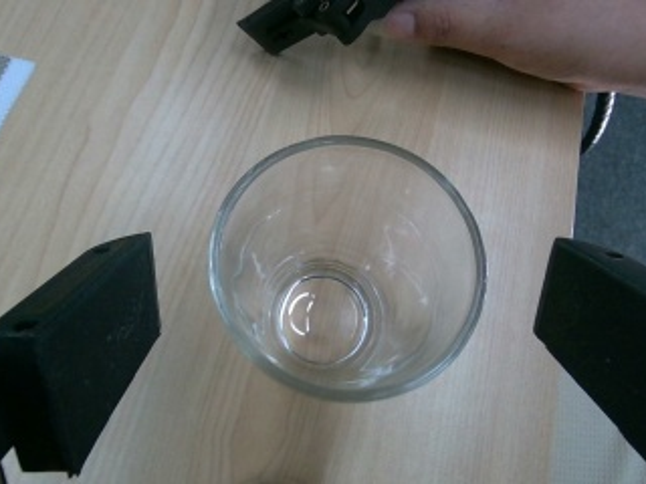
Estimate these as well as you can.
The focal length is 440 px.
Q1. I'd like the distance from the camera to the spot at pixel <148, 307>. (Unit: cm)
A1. 9.1 cm.

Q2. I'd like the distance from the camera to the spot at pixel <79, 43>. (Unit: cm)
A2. 23.7 cm.

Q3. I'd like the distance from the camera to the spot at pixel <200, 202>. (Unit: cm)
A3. 21.6 cm.

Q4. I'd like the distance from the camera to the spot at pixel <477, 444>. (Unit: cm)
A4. 19.2 cm.

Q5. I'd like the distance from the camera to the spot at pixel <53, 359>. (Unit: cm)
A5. 6.2 cm.

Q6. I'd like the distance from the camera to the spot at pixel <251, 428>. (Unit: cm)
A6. 18.8 cm.

